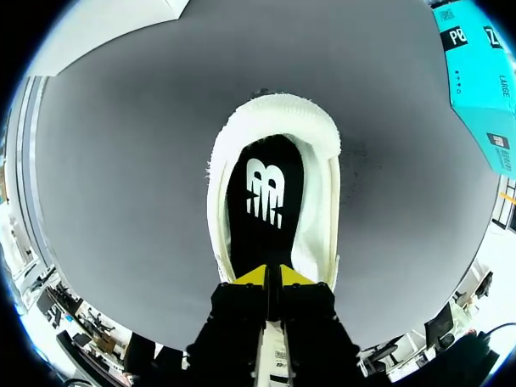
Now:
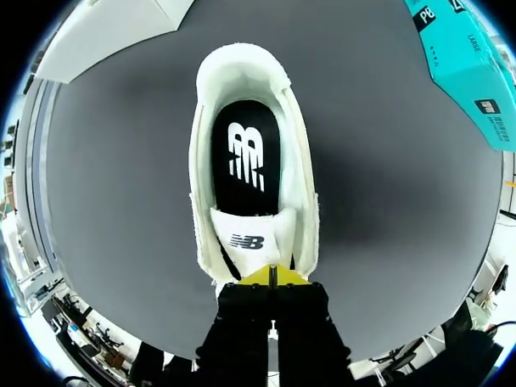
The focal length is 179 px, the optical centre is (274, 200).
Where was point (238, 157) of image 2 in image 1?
[256, 196]
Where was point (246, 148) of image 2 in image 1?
[266, 188]
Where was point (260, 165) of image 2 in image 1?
[280, 205]
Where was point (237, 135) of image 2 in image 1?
[256, 173]
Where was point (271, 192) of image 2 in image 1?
[288, 230]
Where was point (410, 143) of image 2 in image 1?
[419, 171]
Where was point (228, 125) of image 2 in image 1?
[247, 161]
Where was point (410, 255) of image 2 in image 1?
[401, 270]
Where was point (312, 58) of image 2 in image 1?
[339, 74]
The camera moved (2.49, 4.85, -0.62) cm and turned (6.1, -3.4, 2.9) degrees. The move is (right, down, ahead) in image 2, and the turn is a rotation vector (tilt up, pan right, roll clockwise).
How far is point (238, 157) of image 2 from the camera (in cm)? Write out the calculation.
Match in image 1: (256, 196)
Lens distortion: small
Corrected for the turn = (256, 196) rotated by (-6.1, 3.4, -2.9) degrees = (267, 216)
Disparity in y = 216 − 157 = 59 px
Pixels from centre = 216 − 200 = 16 px
Depth = (focal length × move down − pixels from centre × move ahead) / disparity = (179 × 4.85 − 16 × (-0.62)) / 59 = (868.15 − (-9.92)) / 59 = 878.07 / 59 = 14.9 cm
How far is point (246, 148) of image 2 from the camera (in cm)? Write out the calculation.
Match in image 1: (266, 188)
Lens distortion: small
Corrected for the turn = (266, 188) rotated by (-6.1, 3.4, -2.9) degrees = (277, 207)
Disparity in y = 207 − 148 = 59 px
Pixels from centre = 207 − 200 = 7 px
Depth = (focal length × move down − pixels from centre × move ahead) / disparity = (179 × 4.85 − 7 × (-0.62)) / 59 = (868.15 − (-4.34)) / 59 = 872.49 / 59 = 14.8 cm
